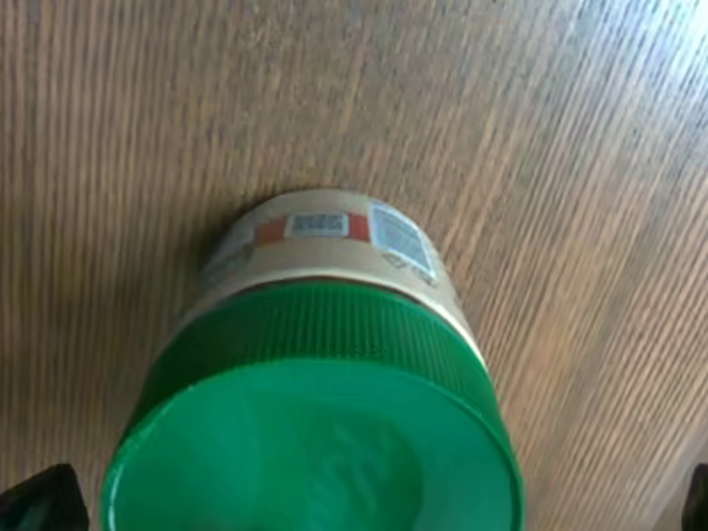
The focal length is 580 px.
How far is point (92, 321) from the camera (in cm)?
16.1
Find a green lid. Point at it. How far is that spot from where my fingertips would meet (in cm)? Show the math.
Where the fingertips would meet: pixel (390, 495), depth ≈ 9.5 cm
Green lid: pixel (315, 482), depth ≈ 8.5 cm
Forward = object depth − fingertip depth = 8.5 − 9.5 = -1.0 cm
Right of the fingertips ≈ -1.1 cm
Down from the fingertips ≈ -0.5 cm
Total distance = √(forward² + right² + down²) = √((-1.0)² + (-1.1)² + (-0.5)²) = 1.6 cm
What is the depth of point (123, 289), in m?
0.158
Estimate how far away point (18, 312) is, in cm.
15.8
